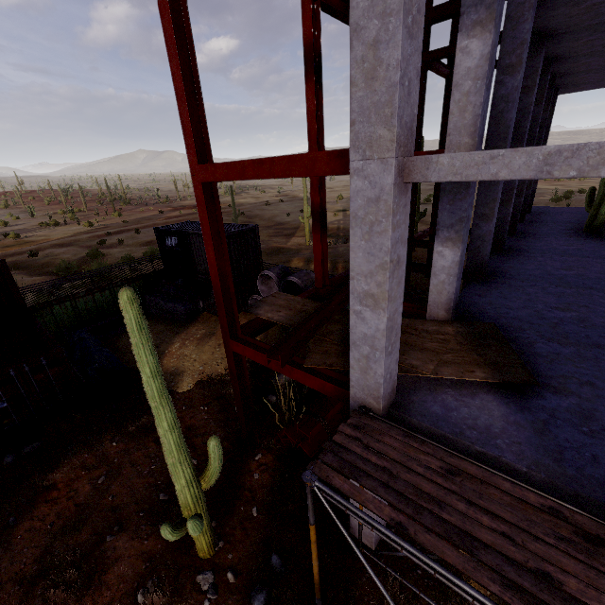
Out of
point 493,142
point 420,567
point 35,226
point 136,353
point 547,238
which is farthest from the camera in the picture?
point 35,226

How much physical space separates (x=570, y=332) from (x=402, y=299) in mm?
5486

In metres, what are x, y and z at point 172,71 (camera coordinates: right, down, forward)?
(-2.38, -4.23, 5.54)

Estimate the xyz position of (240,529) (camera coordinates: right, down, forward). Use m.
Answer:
(-1.47, 5.40, 7.18)

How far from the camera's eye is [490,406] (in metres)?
5.23

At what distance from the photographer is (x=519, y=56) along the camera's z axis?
820 cm

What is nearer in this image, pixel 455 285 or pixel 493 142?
pixel 455 285

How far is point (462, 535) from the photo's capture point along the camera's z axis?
127 inches

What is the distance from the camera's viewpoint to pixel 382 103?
341 cm

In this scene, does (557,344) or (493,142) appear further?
(493,142)

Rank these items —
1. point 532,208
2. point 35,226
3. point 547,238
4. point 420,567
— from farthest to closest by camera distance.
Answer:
point 35,226 > point 532,208 > point 547,238 > point 420,567

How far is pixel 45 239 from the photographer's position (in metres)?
58.6

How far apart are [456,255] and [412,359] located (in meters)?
2.86

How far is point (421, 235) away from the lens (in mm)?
17469

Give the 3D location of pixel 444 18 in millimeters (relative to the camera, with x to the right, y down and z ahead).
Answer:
(4350, -8686, 9250)

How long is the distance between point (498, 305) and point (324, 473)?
7455 millimetres

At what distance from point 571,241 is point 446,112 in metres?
9.14

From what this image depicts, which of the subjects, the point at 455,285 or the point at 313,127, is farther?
the point at 313,127

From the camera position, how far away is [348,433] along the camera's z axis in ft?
15.0

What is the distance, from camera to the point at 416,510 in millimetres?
3496

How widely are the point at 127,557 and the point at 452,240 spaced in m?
10.2

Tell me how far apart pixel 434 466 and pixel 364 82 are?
4828 millimetres

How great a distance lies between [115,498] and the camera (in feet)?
26.6
